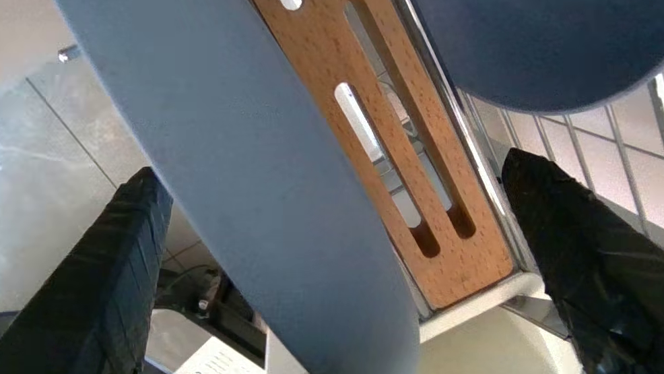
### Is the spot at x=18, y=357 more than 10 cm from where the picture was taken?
No

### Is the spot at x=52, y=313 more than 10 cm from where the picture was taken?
No

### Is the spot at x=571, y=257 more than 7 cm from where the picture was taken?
Yes

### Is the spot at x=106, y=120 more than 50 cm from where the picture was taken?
Yes

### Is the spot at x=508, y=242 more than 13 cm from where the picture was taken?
Yes

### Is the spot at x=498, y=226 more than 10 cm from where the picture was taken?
Yes

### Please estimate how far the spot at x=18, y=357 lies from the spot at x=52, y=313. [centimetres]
1.0 cm

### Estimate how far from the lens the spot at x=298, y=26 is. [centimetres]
16.5 cm

